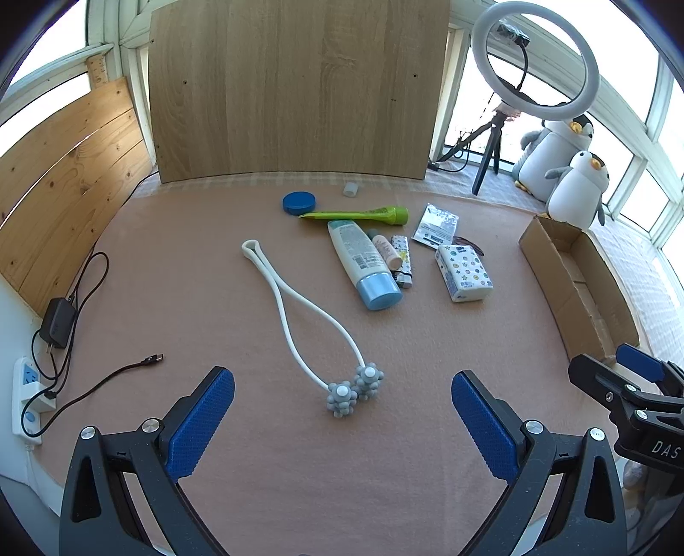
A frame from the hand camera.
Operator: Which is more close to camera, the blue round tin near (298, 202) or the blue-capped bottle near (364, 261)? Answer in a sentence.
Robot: Looking at the blue round tin near (298, 202) and the blue-capped bottle near (364, 261), what sits nearer the lens is the blue-capped bottle.
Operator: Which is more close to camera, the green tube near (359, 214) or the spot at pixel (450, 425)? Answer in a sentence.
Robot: Looking at the green tube near (359, 214) and the spot at pixel (450, 425), what sits nearer the lens is the spot at pixel (450, 425).
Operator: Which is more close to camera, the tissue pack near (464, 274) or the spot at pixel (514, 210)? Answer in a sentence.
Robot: Looking at the tissue pack near (464, 274) and the spot at pixel (514, 210), what sits nearer the lens is the tissue pack near (464, 274).
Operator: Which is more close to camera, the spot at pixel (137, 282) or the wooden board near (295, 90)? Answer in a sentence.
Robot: Looking at the spot at pixel (137, 282) and the wooden board near (295, 90), what sits nearer the lens is the spot at pixel (137, 282).
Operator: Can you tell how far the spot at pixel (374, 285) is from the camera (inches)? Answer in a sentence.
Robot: In camera coordinates, the spot at pixel (374, 285) has a depth of 10.7 in.
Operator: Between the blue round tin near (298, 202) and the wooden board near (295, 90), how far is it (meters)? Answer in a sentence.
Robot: Measured in 3D, the distance from the wooden board near (295, 90) to the blue round tin near (298, 202) is 0.212 m.
